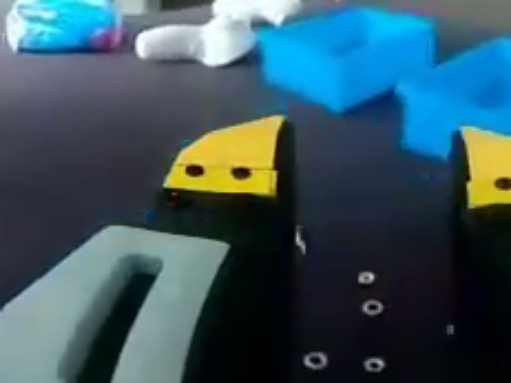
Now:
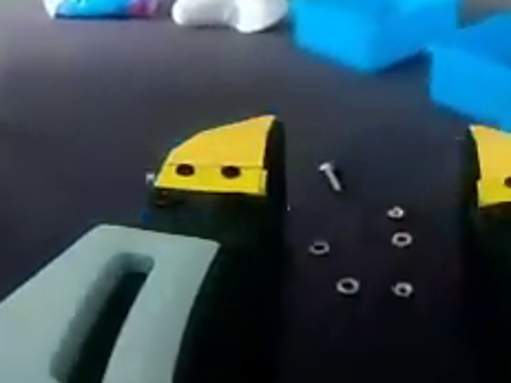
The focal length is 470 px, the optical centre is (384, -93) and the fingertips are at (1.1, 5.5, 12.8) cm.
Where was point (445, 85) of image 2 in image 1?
[420, 127]
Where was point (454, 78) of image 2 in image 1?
[430, 120]
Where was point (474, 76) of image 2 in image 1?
[451, 120]
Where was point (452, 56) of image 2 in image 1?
[427, 98]
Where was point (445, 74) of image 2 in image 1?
[420, 116]
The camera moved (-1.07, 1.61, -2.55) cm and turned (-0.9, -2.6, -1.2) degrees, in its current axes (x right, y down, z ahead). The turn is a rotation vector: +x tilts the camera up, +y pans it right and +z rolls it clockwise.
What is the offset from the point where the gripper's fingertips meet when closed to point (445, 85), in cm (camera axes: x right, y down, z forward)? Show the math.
Same point in image 1: (420, 127)
Lens distortion: too large to triangulate
Estimated depth: about 35.0 cm
Right of the camera: about 4.8 cm
Down from the camera: about 14.0 cm
From the fingertips = (right, down, depth) - fingertips = (4.8, 14.0, 35.0) - (1.1, 5.5, 12.8) = (3.7, 8.5, 22.2) cm
Between the fingers? no
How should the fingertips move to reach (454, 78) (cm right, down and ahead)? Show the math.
Same point in image 1: (430, 120)
Lens distortion: too large to triangulate
Estimated depth: about 34.4 cm
Right of the camera: about 5.4 cm
Down from the camera: about 13.2 cm
From the fingertips = (right, down, depth) - fingertips = (5.4, 13.2, 34.4) - (1.1, 5.5, 12.8) = (4.3, 7.7, 21.6) cm
Between the fingers? no
